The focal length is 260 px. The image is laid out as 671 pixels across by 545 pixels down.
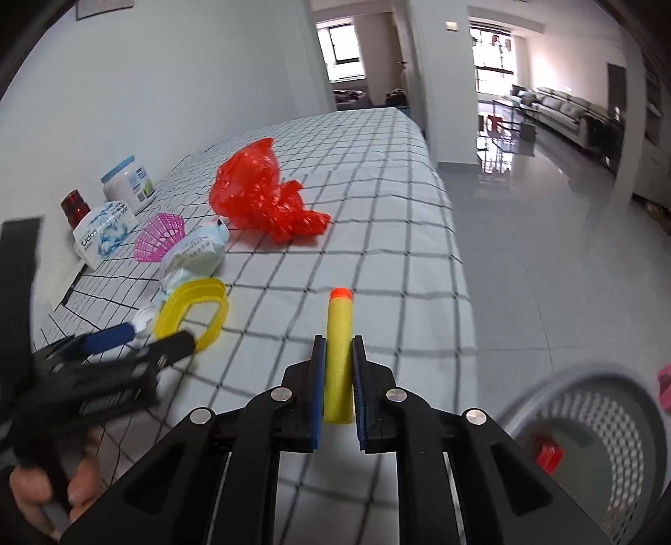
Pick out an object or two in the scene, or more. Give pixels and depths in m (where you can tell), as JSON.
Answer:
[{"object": "yellow foam dart", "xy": [339, 347], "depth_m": 0.113}, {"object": "grey perforated bin", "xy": [607, 420]}]

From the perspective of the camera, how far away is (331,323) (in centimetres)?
12.3

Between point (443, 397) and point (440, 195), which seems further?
point (440, 195)

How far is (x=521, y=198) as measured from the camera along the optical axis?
148.2cm

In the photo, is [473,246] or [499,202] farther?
[499,202]

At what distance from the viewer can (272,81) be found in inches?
53.70

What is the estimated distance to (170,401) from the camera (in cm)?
15.5

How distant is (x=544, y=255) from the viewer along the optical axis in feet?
3.587

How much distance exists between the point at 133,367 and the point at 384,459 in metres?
0.137

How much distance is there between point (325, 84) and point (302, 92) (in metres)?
0.215

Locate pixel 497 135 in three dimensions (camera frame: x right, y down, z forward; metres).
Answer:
(2.200, -2.056, 2.563)

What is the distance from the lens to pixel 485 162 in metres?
1.966

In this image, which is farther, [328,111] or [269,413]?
[328,111]

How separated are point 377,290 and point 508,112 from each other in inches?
209.84

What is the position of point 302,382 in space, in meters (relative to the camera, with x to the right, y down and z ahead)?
(-0.012, 0.033, 0.084)

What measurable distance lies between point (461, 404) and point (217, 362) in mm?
168

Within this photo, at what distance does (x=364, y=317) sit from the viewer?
17.8 cm

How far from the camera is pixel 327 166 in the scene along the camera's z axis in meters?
0.396
